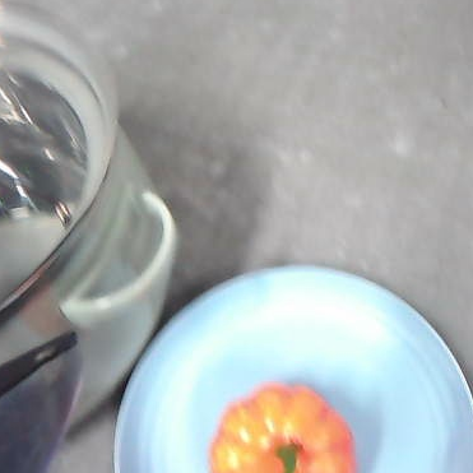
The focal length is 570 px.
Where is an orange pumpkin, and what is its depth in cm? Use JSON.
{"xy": [281, 443], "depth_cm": 28.1}
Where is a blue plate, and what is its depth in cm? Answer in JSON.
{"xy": [329, 330], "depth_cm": 36.4}
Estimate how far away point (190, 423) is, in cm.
34.3
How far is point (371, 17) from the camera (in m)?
0.517
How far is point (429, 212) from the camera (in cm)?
41.0
